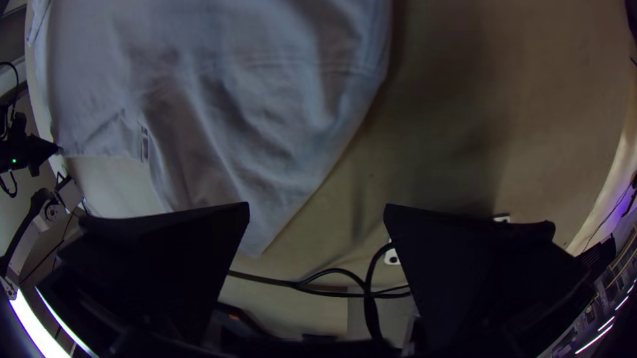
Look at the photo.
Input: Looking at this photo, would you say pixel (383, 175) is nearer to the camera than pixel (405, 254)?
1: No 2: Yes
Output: 1
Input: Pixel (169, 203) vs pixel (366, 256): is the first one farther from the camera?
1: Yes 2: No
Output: 2
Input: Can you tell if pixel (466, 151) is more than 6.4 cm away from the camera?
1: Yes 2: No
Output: 1
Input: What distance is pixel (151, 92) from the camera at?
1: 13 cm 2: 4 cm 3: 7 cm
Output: 1
